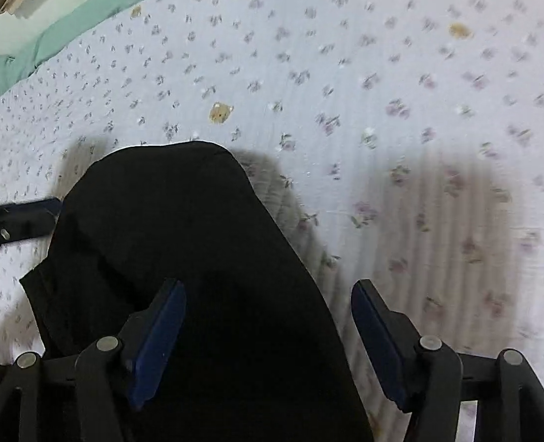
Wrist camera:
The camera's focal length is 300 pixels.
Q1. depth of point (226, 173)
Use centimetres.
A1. ~20.9 centimetres.

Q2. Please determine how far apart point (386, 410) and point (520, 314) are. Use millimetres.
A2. ~101 millimetres.

